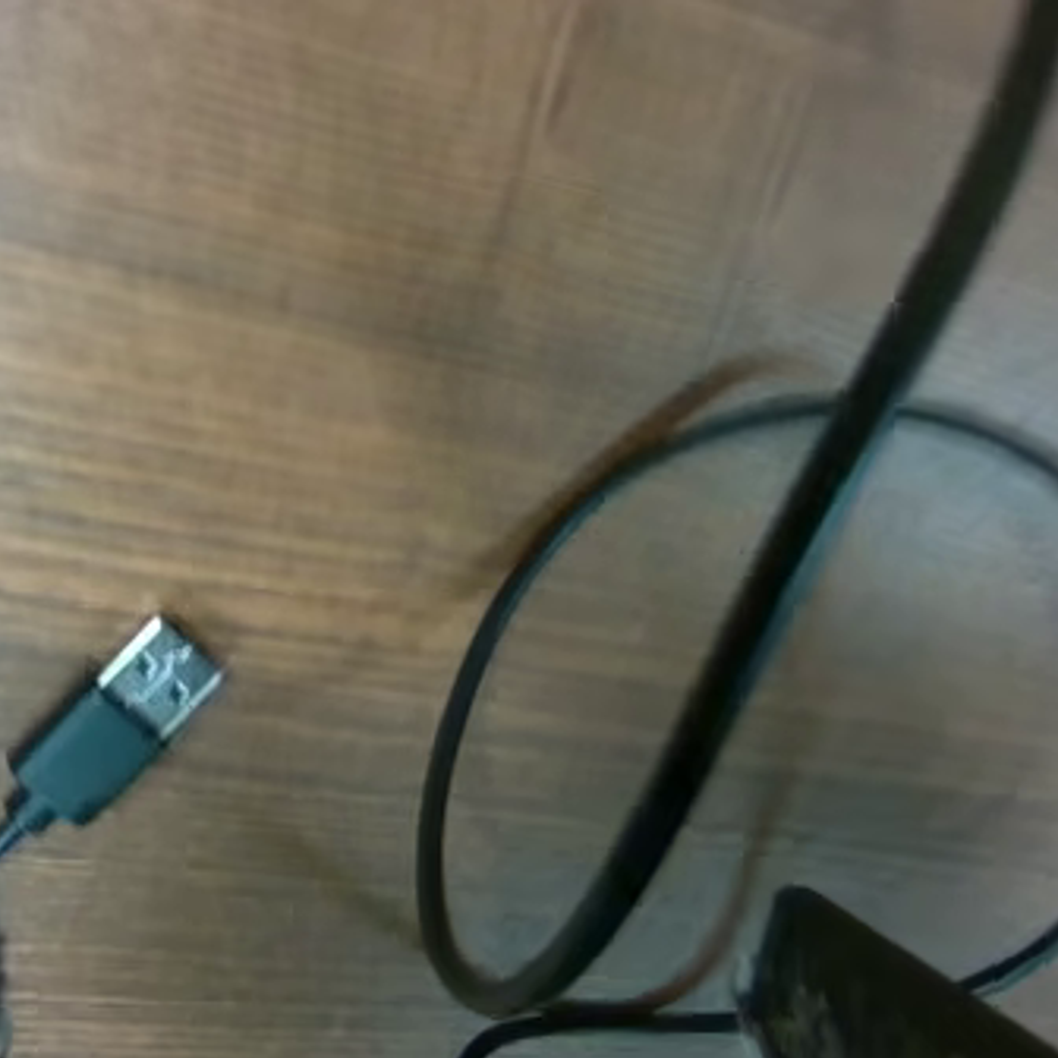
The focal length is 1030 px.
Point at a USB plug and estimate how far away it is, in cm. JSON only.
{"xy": [99, 738], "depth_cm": 14.4}
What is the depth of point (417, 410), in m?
0.144
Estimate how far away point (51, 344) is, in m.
0.131
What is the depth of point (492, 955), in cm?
17.5
